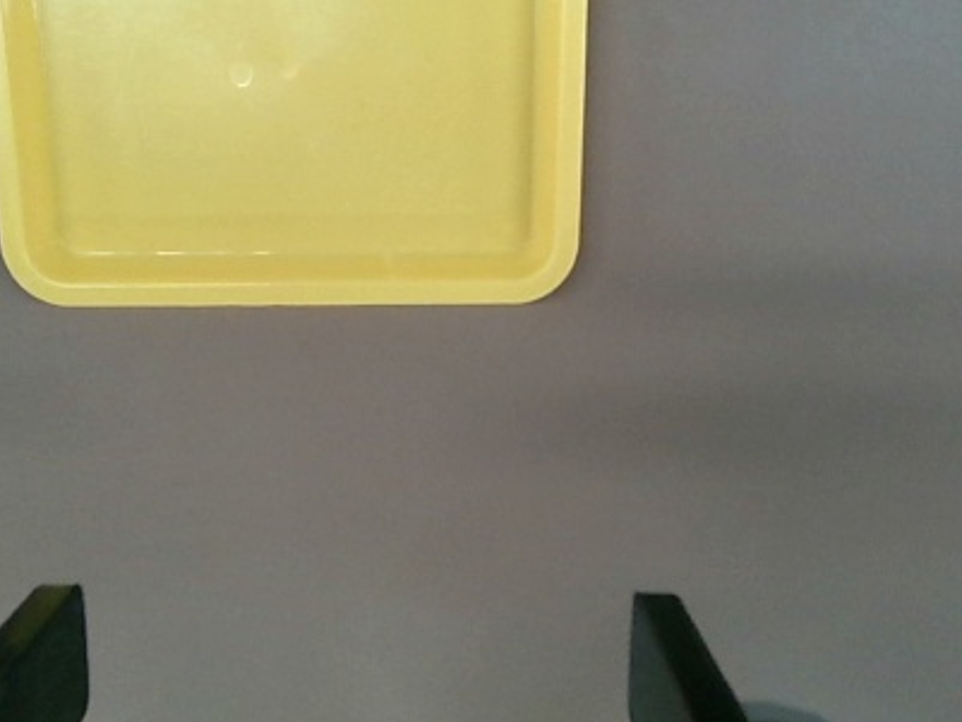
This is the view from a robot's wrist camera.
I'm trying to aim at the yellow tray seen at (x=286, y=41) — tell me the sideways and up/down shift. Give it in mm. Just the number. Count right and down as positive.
[-67, -149]
